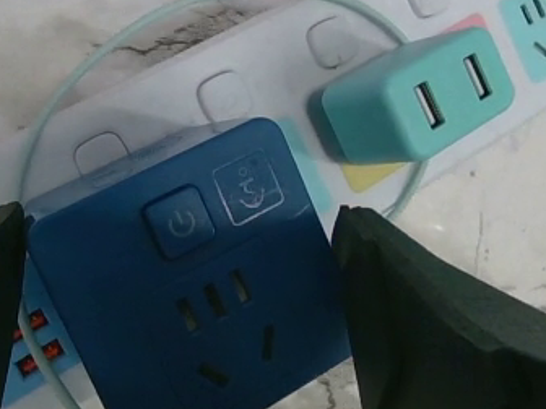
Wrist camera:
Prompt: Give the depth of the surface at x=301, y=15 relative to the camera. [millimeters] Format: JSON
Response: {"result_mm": 201}

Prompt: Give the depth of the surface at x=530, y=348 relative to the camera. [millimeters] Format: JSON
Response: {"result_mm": 77}

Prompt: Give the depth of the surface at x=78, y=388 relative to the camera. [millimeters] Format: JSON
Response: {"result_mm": 193}

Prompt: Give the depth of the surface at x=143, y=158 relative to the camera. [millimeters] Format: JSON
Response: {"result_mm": 151}

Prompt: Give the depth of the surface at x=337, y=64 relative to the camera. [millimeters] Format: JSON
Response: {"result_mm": 204}

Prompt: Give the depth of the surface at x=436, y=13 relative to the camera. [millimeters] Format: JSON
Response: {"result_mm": 216}

